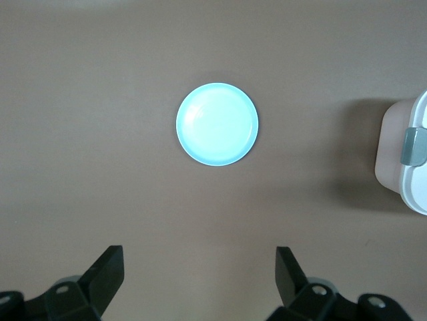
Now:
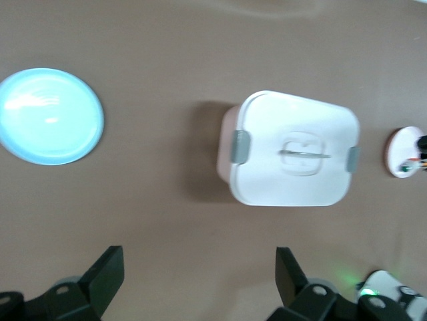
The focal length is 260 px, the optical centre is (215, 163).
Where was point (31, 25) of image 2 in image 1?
[204, 49]
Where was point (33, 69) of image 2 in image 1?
[205, 85]
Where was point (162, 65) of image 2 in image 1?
[314, 67]
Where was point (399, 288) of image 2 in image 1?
out of view
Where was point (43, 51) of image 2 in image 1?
[212, 69]
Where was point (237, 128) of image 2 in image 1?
[414, 124]
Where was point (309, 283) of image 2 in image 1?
on the gripper
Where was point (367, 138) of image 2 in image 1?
out of view
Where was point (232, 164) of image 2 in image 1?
[405, 167]
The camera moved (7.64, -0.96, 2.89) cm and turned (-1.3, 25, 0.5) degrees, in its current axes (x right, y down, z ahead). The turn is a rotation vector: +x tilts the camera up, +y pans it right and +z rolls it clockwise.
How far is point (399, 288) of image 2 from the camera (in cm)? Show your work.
Same point in image 1: out of view, so can't triangulate
Depth by eye ≈ 89.1 cm
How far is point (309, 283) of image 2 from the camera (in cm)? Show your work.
Same point in image 1: it moves with the camera, so can't triangulate
Depth by eye ≈ 11.6 cm
